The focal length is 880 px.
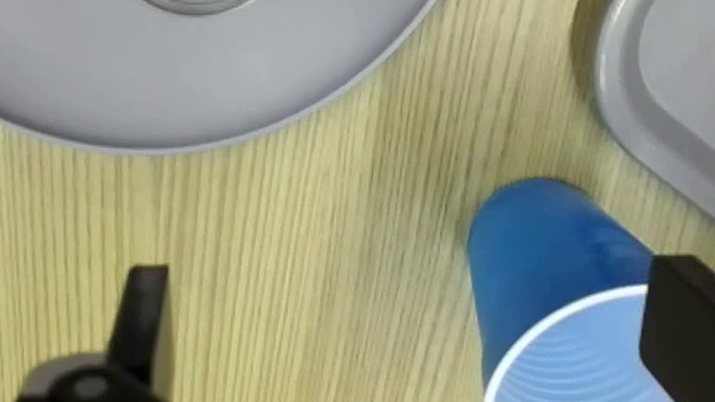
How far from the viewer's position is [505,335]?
290 millimetres

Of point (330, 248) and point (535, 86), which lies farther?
point (330, 248)

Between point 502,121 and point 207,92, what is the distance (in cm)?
12.1

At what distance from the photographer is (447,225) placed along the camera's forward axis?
1.286ft

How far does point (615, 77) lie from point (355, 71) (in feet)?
0.320

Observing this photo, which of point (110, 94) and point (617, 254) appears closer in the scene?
point (617, 254)

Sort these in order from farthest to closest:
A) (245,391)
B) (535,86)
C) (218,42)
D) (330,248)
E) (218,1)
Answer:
(245,391), (330,248), (535,86), (218,42), (218,1)

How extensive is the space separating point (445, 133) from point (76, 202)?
0.528 ft

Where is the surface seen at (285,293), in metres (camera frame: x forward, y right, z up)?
(0.402, -0.033, -0.042)

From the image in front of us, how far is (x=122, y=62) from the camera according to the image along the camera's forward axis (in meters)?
0.344

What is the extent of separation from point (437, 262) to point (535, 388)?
0.073 metres

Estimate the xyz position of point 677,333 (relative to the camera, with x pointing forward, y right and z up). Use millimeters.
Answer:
(158, 53, -23)

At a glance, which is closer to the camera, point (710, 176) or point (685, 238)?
point (710, 176)

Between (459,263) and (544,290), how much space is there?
109 mm

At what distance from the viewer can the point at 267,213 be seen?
38.4 centimetres

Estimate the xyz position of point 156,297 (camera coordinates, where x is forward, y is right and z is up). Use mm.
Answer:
(139, -32, -15)

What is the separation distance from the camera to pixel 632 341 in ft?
1.188

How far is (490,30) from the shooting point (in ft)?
1.169

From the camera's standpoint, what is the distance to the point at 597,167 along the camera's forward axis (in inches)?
15.15

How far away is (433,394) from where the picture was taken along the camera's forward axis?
43.0cm

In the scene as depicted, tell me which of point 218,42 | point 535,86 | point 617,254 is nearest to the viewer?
point 617,254

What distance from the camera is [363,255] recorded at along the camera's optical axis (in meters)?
0.395

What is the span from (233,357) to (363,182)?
0.108 metres
